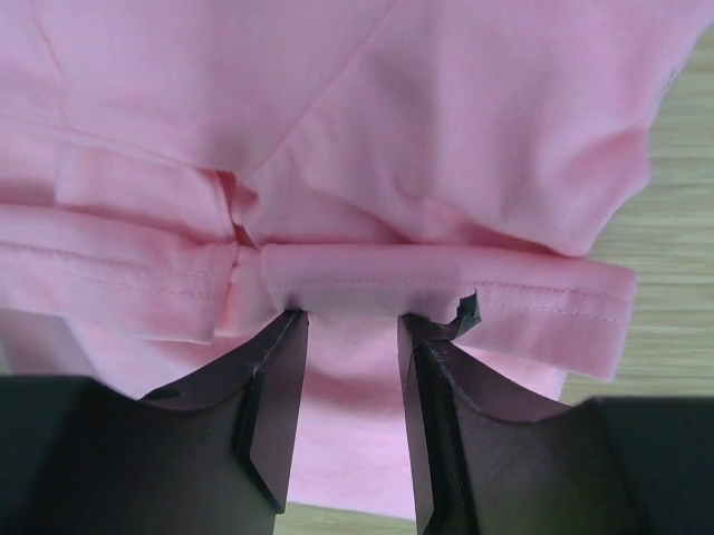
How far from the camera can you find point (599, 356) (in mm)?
130

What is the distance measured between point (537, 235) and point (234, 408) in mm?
93

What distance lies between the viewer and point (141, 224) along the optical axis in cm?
13.6

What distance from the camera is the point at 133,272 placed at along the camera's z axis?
0.437ft

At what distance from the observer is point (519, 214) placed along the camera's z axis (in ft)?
0.389

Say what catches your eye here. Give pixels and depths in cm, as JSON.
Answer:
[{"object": "shirt", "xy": [469, 123], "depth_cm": 11.1}]

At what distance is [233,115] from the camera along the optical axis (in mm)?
118

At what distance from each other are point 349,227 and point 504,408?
78 mm

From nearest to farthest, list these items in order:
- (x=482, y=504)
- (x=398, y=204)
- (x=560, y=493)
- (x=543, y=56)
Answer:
(x=560, y=493) < (x=482, y=504) < (x=543, y=56) < (x=398, y=204)

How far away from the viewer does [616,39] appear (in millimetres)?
100

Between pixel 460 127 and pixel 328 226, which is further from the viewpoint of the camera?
pixel 328 226

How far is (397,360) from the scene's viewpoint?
0.156 meters

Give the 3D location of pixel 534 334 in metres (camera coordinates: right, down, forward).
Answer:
(0.054, 0.021, 0.133)

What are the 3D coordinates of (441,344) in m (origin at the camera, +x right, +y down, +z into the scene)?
(0.020, 0.019, 0.109)

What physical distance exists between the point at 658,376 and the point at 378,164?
0.474 ft

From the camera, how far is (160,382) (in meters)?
0.169

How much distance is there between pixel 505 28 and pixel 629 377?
145 millimetres

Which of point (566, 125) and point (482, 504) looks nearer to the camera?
point (482, 504)
